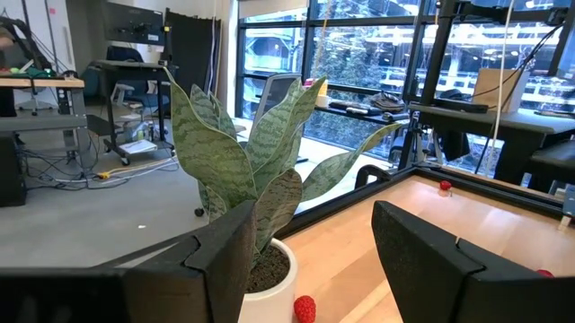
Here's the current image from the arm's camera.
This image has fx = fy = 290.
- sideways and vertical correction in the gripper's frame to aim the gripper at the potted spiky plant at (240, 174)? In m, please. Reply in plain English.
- The alignment correction needed for the potted spiky plant at (240, 174) in the gripper frame is 0.045 m left and 0.020 m down.
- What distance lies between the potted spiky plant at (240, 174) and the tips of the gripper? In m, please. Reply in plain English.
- The distance separating the potted spiky plant at (240, 174) from the fingertips is 0.103 m.
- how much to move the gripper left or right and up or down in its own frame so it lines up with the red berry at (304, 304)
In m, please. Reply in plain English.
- Aligning the claw with the red berry at (304, 304) in the gripper's own frame takes 0.004 m right and 0.191 m down.
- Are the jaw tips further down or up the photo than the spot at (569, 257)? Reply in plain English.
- In the photo, the jaw tips appear further up.
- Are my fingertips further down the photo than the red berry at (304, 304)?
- No.
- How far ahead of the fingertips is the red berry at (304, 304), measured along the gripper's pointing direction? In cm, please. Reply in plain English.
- Along the gripper's pointing direction, the red berry at (304, 304) lies ahead of the fingertips by 14.3 cm.
